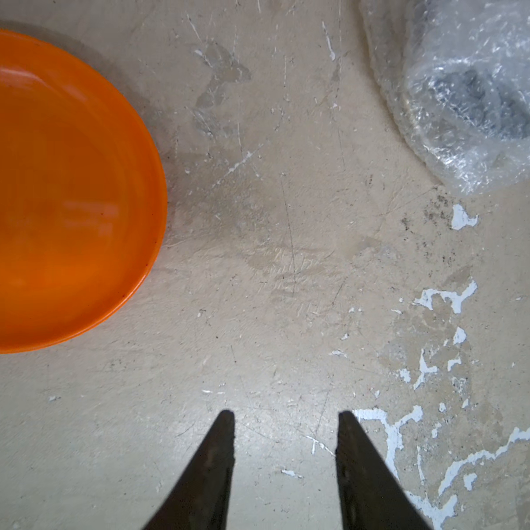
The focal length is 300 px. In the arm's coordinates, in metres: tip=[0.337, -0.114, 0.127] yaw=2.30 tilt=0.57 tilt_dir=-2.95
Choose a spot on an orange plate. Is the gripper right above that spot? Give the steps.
Orange plate: pixel (15, 186)
Going straight down, the gripper lands at: (234, 342)
Offset right in the image ≈ -0.117 m
Offset up in the image ≈ 0.088 m
Image right, in the arm's axes = (cos(yaw), sin(yaw)) = (cos(2.30), sin(2.30)) = (-0.666, 0.746)
Image up, in the arm's axes = (-sin(yaw), cos(yaw)) = (-0.746, -0.666)
Move = offset right · image right + offset up · image up = -0.117 · (-0.666, 0.746) + 0.088 · (-0.746, -0.666) = (0.012, -0.146) m
Target = tip + move = (0.337, -0.114) + (0.012, -0.146) = (0.349, -0.260) m
Length of the move = √(0.012² + (-0.146)²) = 0.146 m
Lined up (within 0.02 m)? 0.146 ≥ 0.02, so no
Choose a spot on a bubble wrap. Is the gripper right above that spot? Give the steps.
Bubble wrap: pixel (492, 74)
Going straight down, the gripper lands at: (234, 342)
Offset right in the image ≈ 0.145 m
Offset up in the image ≈ 0.158 m
Image right, in the arm's axes = (cos(yaw), sin(yaw)) = (cos(2.30), sin(2.30)) = (-0.666, 0.746)
Image up, in the arm's axes = (-sin(yaw), cos(yaw)) = (-0.746, -0.666)
Move = offset right · image right + offset up · image up = 0.145 · (-0.666, 0.746) + 0.158 · (-0.746, -0.666) = (-0.214, 0.003) m
Target = tip + move = (0.337, -0.114) + (-0.214, 0.003) = (0.123, -0.111) m
Length of the move = √((-0.214)² + 0.003²) = 0.214 m
Lined up (within 0.02 m)? 0.214 ≥ 0.02, so no
